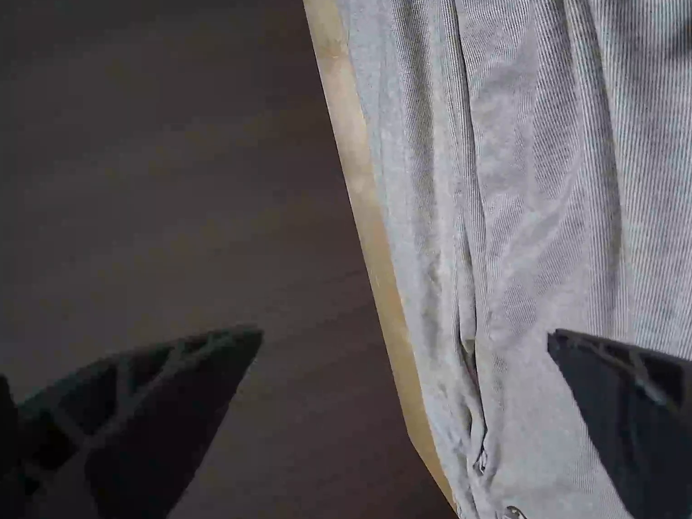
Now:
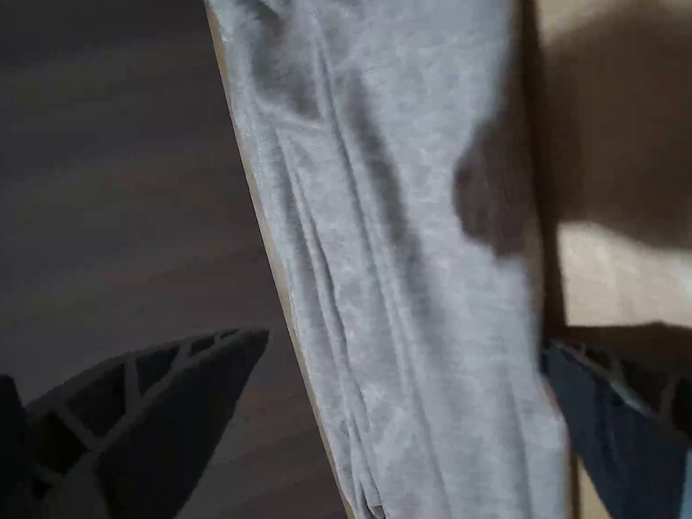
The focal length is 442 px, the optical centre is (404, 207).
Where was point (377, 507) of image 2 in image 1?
[469, 340]
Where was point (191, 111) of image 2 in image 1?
out of view
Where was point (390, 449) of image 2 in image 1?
[515, 257]
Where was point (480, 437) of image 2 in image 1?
[686, 173]
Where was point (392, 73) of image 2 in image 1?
out of view
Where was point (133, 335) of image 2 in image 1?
[179, 220]
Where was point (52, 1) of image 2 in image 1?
out of view
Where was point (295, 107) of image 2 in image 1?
out of view
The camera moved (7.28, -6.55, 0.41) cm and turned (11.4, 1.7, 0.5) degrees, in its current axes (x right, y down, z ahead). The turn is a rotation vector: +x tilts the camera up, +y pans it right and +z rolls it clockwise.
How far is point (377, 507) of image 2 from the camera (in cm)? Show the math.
In image 1: (469, 340)
Lens distortion: too large to triangulate
Depth by eye ≈ 36.5 cm
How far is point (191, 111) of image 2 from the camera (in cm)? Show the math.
In image 1: out of view, so can't triangulate
Depth by eye ≈ 96.5 cm
